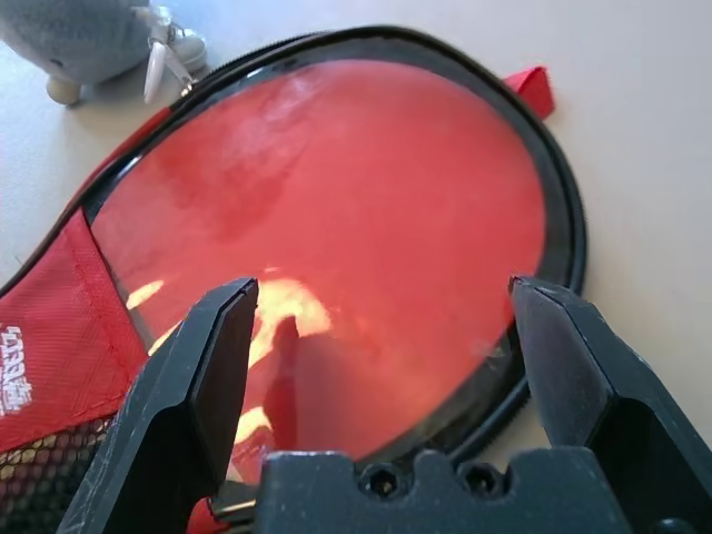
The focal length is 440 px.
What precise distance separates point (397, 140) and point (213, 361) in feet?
0.351

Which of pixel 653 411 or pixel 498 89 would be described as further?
pixel 498 89

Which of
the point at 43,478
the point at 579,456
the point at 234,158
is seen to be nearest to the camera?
the point at 579,456

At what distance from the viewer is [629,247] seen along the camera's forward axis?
0.451 ft

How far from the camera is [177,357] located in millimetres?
83

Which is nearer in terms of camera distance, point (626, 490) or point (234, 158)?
point (626, 490)

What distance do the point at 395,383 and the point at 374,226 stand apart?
52 mm

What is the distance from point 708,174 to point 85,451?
211 millimetres

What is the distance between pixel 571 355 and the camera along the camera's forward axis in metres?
0.087

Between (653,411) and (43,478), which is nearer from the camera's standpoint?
(653,411)

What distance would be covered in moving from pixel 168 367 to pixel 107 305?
3.08 inches

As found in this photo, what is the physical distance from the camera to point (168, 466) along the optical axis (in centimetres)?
7.3

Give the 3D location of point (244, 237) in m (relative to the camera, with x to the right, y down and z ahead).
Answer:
(-0.037, -0.010, 0.152)

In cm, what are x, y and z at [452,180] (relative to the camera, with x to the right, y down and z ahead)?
(3.5, -2.9, 14.8)

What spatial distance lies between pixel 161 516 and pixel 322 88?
0.156 metres

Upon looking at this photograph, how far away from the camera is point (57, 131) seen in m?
0.202

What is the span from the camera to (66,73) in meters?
0.187

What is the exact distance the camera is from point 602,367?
0.078 metres

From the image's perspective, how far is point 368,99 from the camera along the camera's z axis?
169 millimetres

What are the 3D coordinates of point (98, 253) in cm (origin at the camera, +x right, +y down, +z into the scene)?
(-8.9, -0.5, 15.4)

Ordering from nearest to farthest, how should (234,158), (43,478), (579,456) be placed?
1. (579,456)
2. (43,478)
3. (234,158)

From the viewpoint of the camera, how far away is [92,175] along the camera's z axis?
0.171 metres

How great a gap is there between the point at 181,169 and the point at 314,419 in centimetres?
10.9
